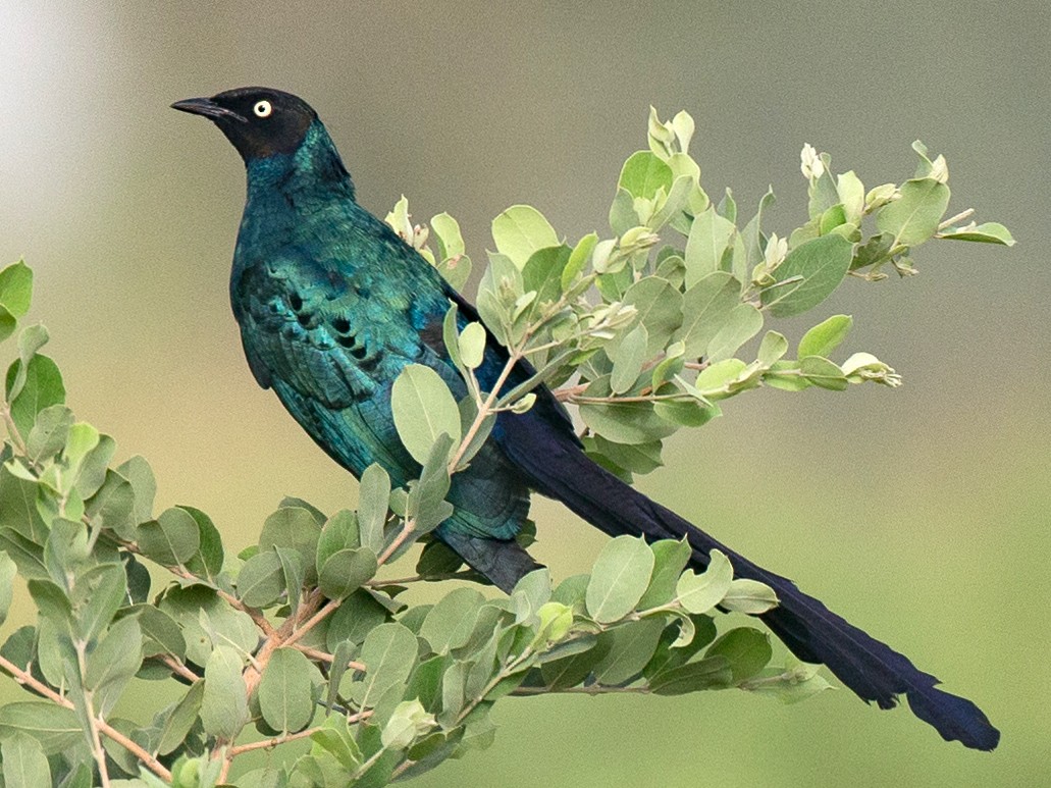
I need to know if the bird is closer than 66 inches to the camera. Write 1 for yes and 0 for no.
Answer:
1
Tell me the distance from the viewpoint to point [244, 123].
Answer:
32.1 inches
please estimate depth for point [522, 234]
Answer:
23.5 inches
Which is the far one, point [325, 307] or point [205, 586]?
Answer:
point [325, 307]
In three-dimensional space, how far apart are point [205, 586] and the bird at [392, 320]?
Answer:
6.4 inches
